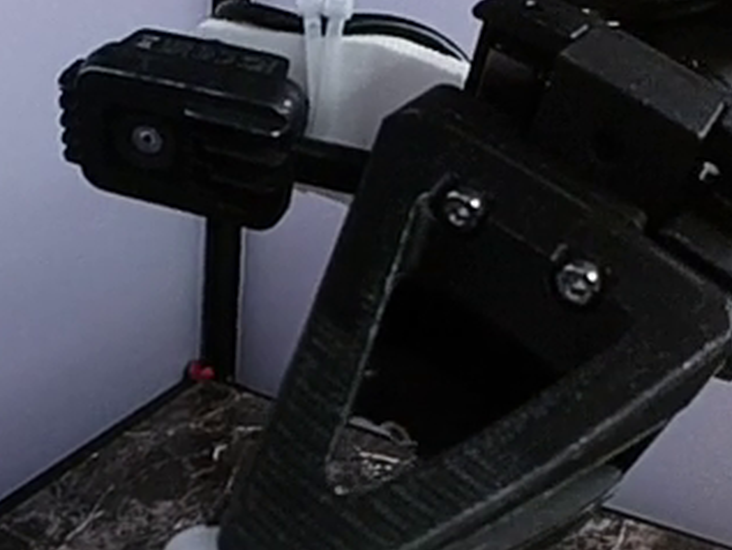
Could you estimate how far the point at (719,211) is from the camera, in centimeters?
12.4 centimeters.
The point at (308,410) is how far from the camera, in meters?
0.099 meters.
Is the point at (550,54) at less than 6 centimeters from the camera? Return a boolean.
False
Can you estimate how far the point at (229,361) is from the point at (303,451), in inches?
32.6 inches.
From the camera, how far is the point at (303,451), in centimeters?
9.5 centimeters.
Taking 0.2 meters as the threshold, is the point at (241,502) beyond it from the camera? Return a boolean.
False
